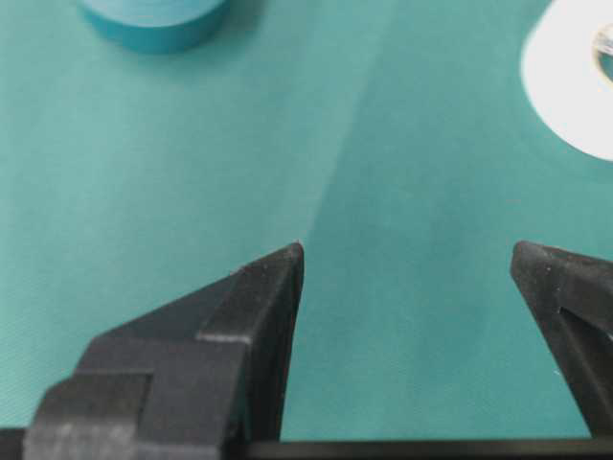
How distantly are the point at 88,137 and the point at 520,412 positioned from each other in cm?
19.7

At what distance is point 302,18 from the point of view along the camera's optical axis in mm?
270

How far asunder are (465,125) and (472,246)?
0.054 m

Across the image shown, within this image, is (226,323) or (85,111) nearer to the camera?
(226,323)

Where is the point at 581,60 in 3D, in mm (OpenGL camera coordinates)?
(116, 74, -258)

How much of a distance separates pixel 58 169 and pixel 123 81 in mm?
45

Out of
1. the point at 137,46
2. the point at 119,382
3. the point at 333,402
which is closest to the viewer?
the point at 119,382

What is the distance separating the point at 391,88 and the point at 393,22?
0.033 m

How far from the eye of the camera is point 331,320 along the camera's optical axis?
235mm

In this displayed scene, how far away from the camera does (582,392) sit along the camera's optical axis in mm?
133

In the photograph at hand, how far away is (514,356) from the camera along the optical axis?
23.9 centimetres

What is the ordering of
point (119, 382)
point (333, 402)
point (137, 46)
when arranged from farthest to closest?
1. point (137, 46)
2. point (333, 402)
3. point (119, 382)

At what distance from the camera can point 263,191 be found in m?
0.246

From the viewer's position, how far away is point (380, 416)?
0.745 feet

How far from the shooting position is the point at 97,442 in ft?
0.230

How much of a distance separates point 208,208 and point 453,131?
10.8cm

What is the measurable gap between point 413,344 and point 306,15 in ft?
0.483

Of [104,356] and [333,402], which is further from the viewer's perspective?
[333,402]

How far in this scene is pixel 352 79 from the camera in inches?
10.42

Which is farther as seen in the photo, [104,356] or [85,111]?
[85,111]

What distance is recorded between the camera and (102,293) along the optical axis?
0.748 ft

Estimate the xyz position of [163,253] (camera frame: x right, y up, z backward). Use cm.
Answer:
(-5.3, -0.5, -23.5)

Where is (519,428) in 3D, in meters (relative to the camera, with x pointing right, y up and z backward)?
(0.081, -0.070, -0.231)
